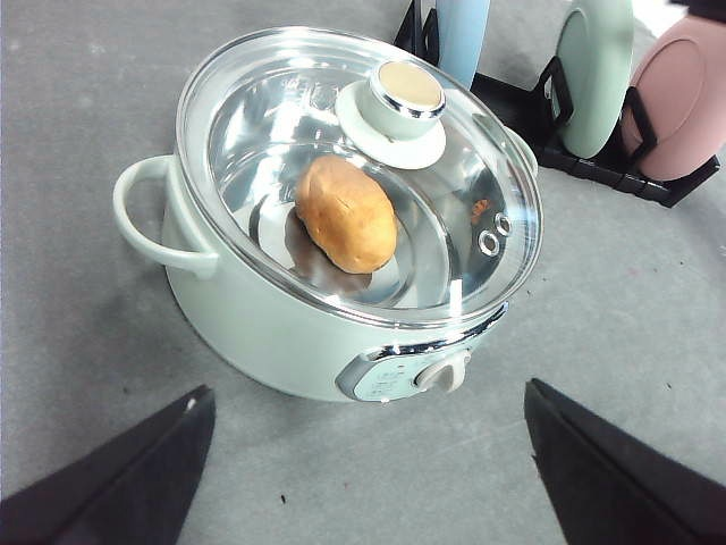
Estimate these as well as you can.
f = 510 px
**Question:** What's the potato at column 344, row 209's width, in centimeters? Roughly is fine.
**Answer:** 9

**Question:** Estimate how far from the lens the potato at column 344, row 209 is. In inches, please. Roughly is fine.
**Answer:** 14

